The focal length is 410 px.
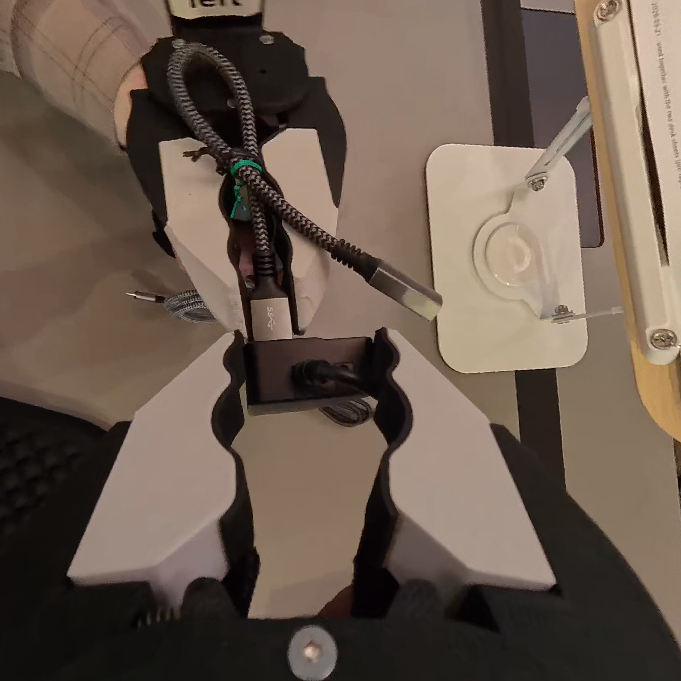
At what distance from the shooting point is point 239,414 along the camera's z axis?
0.107m

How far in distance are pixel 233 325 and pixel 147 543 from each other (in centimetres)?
10.1

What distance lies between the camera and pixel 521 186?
0.442 metres

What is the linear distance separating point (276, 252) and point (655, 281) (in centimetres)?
21.5

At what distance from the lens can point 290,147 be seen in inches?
7.16

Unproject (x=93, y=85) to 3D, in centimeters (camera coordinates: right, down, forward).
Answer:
(-15.7, -15.8, 26.0)

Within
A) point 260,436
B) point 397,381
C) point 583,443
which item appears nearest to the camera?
point 397,381

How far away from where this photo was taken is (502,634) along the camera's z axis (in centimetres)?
5.4

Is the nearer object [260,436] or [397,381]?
[397,381]

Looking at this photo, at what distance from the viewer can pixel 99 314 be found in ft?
1.083

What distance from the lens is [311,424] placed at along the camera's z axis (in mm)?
366

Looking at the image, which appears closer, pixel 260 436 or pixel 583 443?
pixel 260 436

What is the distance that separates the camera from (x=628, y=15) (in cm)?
26.4

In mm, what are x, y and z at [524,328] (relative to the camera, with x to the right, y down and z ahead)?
(182, -8, 431)

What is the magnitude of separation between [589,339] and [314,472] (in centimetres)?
32.2

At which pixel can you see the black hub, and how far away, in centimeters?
(305, 373), 13.1 centimeters

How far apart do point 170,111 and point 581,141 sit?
1.508 feet

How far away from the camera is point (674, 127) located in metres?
0.252

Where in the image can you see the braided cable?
(260, 201)
